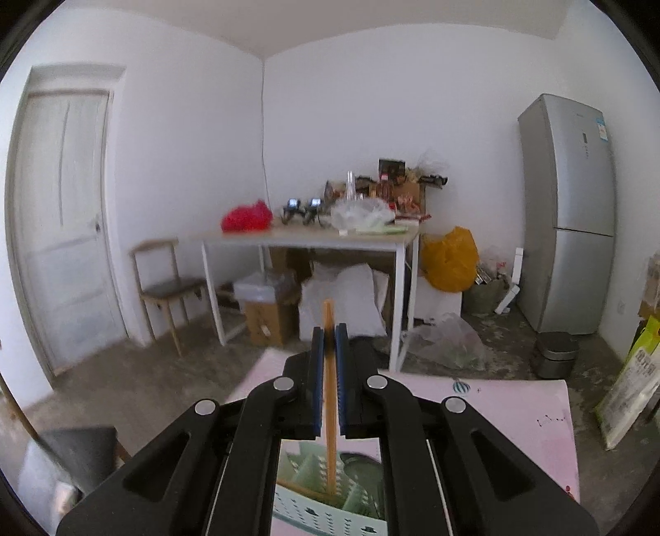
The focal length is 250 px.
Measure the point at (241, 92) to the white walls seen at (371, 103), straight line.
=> I get 132 cm.
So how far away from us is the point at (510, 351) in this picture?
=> That's 120 cm.
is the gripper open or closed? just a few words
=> closed around something thin
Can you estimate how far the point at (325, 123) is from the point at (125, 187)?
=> ~179 cm
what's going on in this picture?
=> a black gripper is holding a thin wooden stick over a pale green basket on a pink table, in a white-walled room with a fridge, a chair and a cluttered table.
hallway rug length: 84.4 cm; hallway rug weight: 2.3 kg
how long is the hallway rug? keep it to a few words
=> 84.4 cm
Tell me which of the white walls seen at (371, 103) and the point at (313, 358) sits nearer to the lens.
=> Should be the point at (313, 358).
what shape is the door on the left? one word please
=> rectangular
